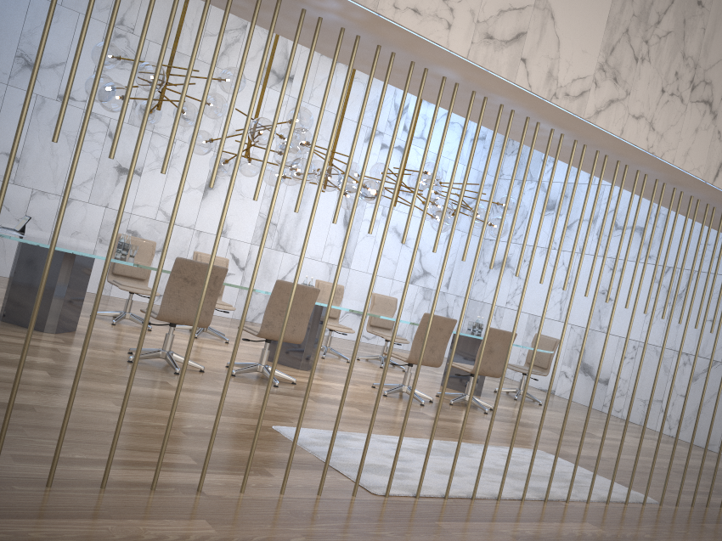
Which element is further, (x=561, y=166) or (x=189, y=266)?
(x=561, y=166)

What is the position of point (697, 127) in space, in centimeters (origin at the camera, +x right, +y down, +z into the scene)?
(238, -101, 525)

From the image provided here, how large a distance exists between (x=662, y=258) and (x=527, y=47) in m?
8.56

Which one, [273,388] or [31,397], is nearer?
[31,397]

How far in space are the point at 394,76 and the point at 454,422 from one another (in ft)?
13.4

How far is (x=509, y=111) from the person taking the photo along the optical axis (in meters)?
4.86

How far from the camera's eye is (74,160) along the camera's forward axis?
323cm

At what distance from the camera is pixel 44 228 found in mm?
10511

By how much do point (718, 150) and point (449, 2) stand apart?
2.70 m

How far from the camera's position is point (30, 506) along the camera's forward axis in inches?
123

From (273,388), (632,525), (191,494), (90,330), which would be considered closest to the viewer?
(90,330)

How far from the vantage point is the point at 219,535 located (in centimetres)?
330

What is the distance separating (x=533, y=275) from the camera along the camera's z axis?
13919mm

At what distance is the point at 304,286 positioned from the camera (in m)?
7.22

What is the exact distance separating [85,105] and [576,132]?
7838mm

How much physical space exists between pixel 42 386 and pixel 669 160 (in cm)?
450

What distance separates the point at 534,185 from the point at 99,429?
37.1ft

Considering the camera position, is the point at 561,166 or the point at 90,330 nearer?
the point at 90,330

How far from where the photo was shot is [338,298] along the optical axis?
391 inches

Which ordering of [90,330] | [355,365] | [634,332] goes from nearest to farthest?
1. [90,330]
2. [355,365]
3. [634,332]

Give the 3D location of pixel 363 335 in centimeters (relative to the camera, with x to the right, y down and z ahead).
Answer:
(6, 119, 1380)

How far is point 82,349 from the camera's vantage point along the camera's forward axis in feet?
11.1

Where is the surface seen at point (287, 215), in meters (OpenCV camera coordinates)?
(-1.22, -0.92, 12.58)
